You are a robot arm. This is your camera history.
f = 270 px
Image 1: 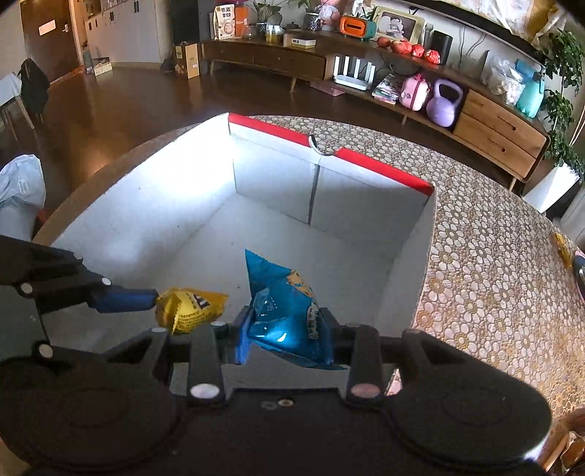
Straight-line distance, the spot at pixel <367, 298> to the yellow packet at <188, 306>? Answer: That's roughly 157 mm.
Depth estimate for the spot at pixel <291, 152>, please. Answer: Maybe 240 mm.
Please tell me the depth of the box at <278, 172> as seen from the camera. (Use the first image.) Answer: About 266 mm.
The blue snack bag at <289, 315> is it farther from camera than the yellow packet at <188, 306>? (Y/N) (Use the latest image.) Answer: N
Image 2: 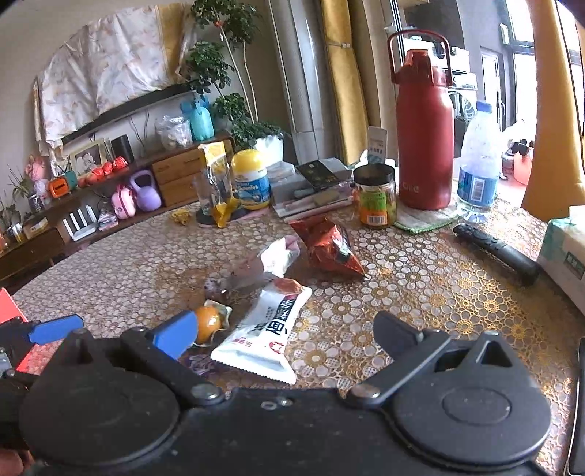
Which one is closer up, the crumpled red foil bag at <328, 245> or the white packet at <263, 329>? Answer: I'd say the white packet.
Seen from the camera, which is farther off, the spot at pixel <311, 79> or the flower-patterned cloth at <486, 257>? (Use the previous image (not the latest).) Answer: The spot at pixel <311, 79>, I'd say.
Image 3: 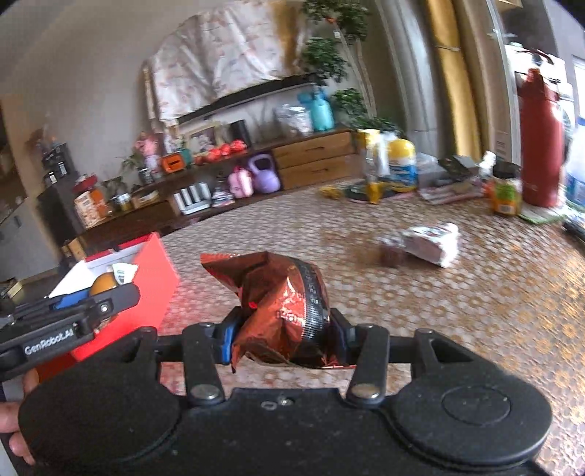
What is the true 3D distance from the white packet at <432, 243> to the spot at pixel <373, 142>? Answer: I'd say 270 mm.
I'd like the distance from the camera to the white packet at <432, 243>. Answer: About 315 mm from the camera.
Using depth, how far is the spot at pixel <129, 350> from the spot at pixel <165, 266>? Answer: approx 396 mm
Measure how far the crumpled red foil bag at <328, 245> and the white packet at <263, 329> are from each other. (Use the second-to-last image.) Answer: About 118 mm apart.
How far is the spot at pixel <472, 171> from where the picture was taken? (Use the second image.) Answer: About 317 mm from the camera.
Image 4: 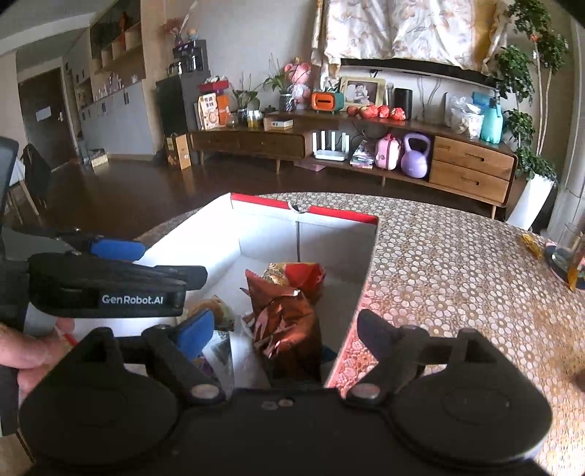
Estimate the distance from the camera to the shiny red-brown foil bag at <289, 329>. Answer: Roughly 190 mm.
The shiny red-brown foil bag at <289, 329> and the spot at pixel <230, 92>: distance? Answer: Straight line: 2429 mm.
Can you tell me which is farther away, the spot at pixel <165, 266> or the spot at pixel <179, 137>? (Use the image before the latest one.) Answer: The spot at pixel <179, 137>, I'd say.
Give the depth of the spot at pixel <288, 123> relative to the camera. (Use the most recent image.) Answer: The depth is 1766 mm.
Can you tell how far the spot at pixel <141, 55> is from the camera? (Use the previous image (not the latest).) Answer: I'd say 1486 mm.
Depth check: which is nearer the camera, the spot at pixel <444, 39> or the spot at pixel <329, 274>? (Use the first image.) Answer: The spot at pixel <329, 274> is nearer.
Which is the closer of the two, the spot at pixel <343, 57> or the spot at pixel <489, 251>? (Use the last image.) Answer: the spot at pixel <489, 251>
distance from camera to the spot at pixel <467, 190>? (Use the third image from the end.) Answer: The camera is 336 mm from the spot at pixel <467, 190>.
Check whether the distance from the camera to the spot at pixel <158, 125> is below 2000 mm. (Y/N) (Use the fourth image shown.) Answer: N
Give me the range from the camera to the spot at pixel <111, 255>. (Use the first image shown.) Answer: 186 mm from the camera.
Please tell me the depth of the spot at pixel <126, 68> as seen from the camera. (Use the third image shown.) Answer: Its depth is about 1533 mm.
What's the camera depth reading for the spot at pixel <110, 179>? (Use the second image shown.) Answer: 1371 mm from the camera.
